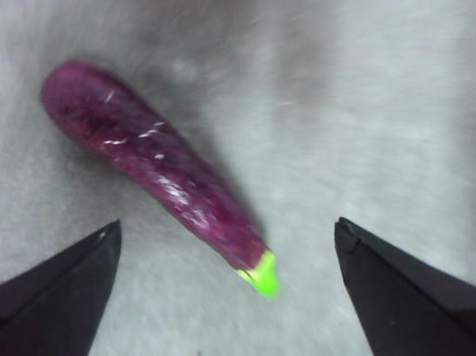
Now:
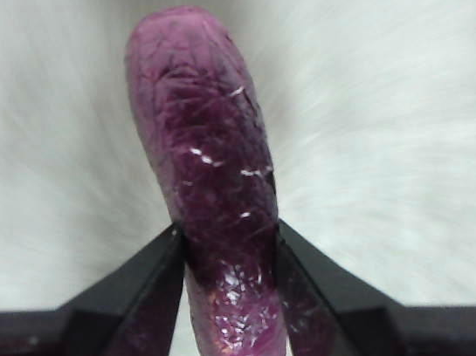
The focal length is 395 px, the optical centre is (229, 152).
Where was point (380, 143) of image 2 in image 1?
[337, 124]
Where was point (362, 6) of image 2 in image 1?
[350, 6]
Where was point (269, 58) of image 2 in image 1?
[263, 26]
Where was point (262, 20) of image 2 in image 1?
out of view
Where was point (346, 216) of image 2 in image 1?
[294, 177]
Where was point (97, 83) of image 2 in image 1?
[110, 4]
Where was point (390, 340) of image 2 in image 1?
on the gripper
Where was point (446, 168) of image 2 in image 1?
[385, 160]
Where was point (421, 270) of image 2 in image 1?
hidden
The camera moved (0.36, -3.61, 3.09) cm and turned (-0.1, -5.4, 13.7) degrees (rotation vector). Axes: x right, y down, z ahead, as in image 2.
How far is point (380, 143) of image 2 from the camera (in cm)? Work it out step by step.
Match in image 1: (337, 124)
Lens distortion: small
Corrected for the turn = (337, 124) rotated by (0.1, 5.4, -13.7) degrees = (368, 92)
Shift in y = 92 - 143 = -51 px
Pixels from centre = 92 - 152 = -60 px
Depth = (focal length · move down - pixels from centre · move ahead) / shift = (395 · (-3.61) - (-60) · 3.09) / (-51) = (-1425.95 - (-185.4)) / (-51) = -1240.55 / (-51) = 24.3 cm
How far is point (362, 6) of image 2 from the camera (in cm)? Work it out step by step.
Match in image 1: (350, 6)
Lens distortion: small
Corrected for the turn = (350, 6) rotated by (0.1, 5.4, -13.7) degrees = (352, -29)
Shift in y = -29 - 6 = -35 px
Pixels from centre = -29 - 152 = -181 px
Depth = (focal length · move down - pixels from centre · move ahead) / shift = (395 · (-3.61) - (-181) · 3.09) / (-35) = (-1425.95 - (-559.29)) / (-35) = -866.66 / (-35) = 24.8 cm
